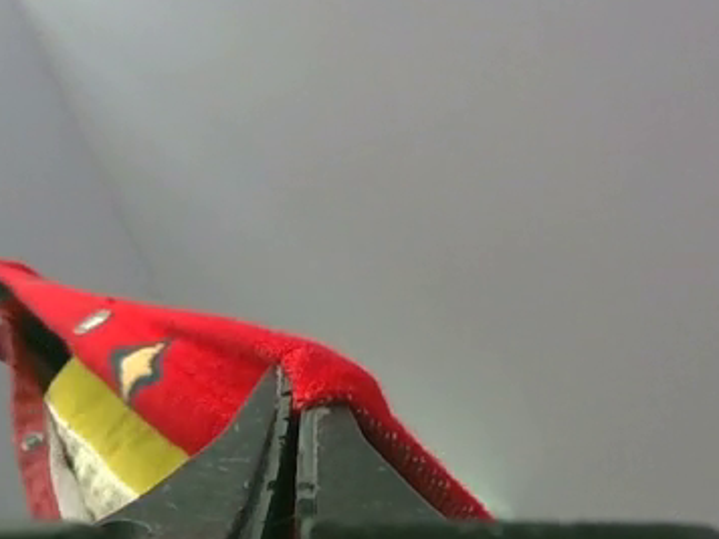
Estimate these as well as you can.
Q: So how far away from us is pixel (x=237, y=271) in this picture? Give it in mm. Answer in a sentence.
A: Pixel (x=237, y=271) is at a depth of 1044 millimetres.
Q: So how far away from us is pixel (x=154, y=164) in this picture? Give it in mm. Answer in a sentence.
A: Pixel (x=154, y=164) is at a depth of 1036 millimetres.
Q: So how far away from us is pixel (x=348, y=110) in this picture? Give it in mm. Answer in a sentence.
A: Pixel (x=348, y=110) is at a depth of 812 millimetres.
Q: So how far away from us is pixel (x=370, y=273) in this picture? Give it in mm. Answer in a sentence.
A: Pixel (x=370, y=273) is at a depth of 905 millimetres.
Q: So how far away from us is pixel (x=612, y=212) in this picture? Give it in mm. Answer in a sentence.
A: Pixel (x=612, y=212) is at a depth of 703 millimetres.
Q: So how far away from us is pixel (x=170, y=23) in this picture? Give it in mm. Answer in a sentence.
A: Pixel (x=170, y=23) is at a depth of 900 millimetres.
